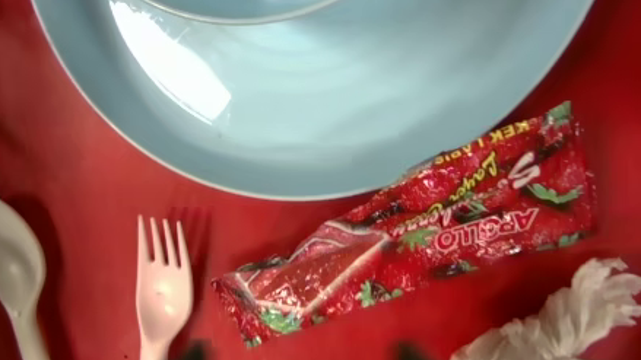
> When you look at this photo, can you tell me which of the two, the surface at x=612, y=59 or the surface at x=286, y=235, is positioned farther away from the camera that took it?
surface at x=286, y=235
> distance camera the surface at x=300, y=47
(Unit: mm) Roughly is fine. Leave out the unit.
166
> What is the distance between the surface at x=148, y=128 and the surface at x=399, y=236, measured point to point? (Unit: mm) Roughly is fine. Leave out the unit.
97
> distance from camera to the surface at x=148, y=128? (Unit: mm) Roughly is fine. Leave out the unit.
169
